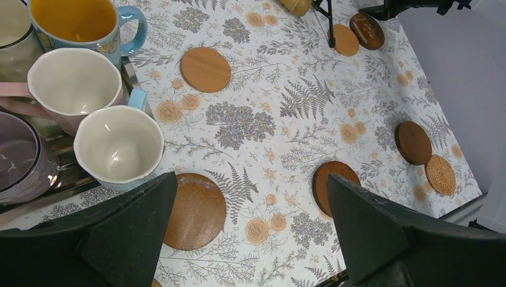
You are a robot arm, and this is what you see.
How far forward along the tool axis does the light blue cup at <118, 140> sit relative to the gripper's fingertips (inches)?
roughly 4.6 in
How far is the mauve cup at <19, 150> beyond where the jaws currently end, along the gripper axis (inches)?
roughly 4.7 in
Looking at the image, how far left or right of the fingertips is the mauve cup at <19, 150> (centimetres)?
29.4 cm left
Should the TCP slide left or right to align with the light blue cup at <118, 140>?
left
